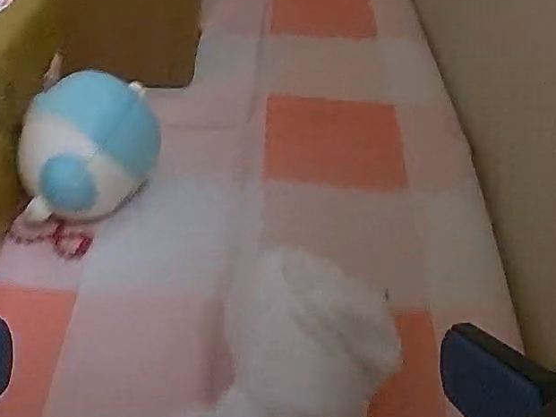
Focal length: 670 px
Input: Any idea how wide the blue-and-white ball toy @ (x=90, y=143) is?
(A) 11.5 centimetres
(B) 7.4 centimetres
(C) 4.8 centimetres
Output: C
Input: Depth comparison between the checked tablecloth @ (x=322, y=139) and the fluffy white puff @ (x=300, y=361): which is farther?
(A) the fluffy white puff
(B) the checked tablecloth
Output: B
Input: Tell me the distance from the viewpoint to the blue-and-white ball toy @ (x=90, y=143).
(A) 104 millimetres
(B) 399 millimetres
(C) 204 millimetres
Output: C
